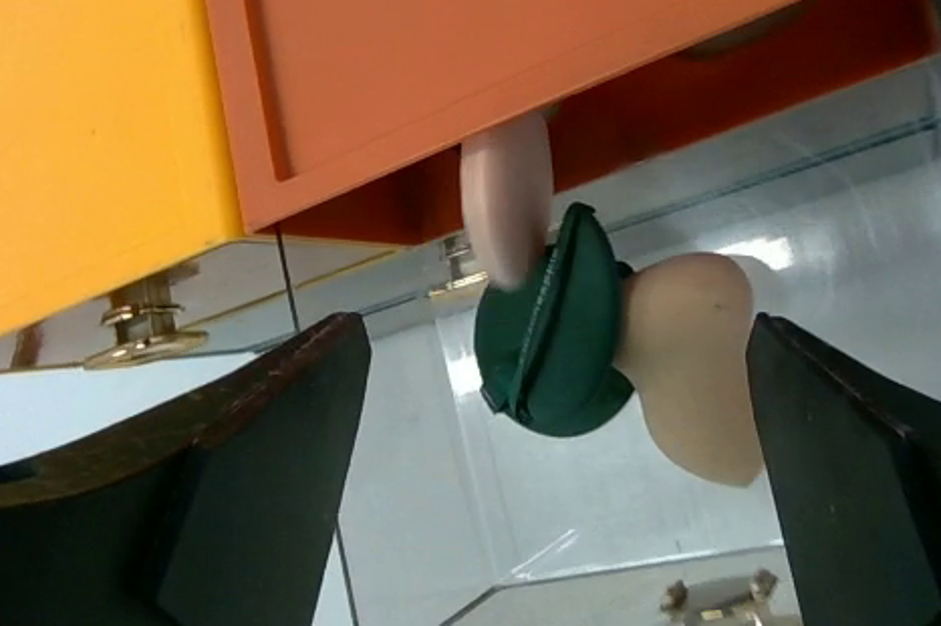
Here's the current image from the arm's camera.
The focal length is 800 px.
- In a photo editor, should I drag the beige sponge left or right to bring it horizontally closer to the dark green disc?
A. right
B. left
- B
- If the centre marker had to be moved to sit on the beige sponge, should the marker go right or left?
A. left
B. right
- B
